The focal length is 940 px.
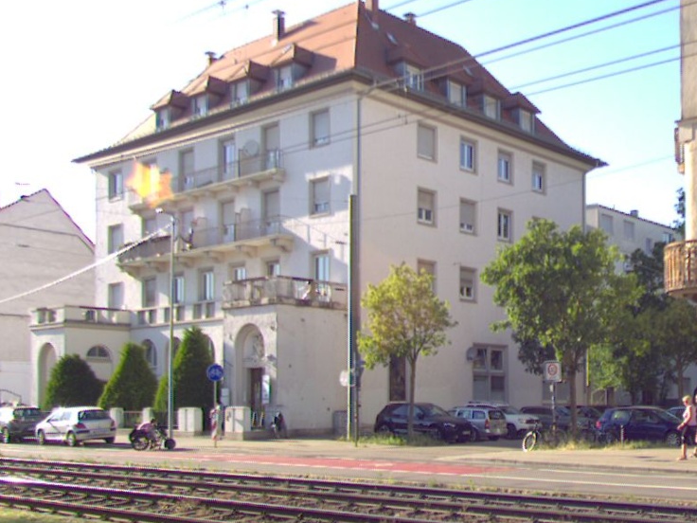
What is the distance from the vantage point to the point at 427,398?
4677 cm

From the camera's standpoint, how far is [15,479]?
20.6m

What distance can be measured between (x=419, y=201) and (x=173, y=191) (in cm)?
1495

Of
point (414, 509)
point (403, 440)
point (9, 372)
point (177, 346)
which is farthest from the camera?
point (9, 372)

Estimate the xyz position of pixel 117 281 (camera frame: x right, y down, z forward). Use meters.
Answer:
(-13.35, 1.33, 59.06)

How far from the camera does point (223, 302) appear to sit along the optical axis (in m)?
51.0

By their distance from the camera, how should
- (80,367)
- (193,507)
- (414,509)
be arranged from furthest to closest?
(80,367) → (193,507) → (414,509)

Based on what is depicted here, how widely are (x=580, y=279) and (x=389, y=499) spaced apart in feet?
55.4

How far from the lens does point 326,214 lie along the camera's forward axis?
45776mm

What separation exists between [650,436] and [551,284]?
6727mm

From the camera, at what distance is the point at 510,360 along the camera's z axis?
169ft

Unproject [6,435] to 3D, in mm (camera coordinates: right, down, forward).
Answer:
(-14592, 7398, 43167)

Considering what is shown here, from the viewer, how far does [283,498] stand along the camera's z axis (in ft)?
48.4

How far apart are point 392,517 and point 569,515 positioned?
237 centimetres

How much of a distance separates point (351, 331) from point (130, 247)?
21931 mm

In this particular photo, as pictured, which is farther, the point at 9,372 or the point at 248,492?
the point at 9,372

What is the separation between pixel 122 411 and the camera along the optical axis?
47335 millimetres

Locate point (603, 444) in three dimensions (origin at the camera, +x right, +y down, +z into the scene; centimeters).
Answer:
(869, 603, 3113)

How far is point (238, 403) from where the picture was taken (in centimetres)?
4319

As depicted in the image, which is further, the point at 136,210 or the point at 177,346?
the point at 136,210

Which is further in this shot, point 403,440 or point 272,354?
point 272,354

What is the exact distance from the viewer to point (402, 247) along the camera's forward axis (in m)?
46.7

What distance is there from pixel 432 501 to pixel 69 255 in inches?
2871
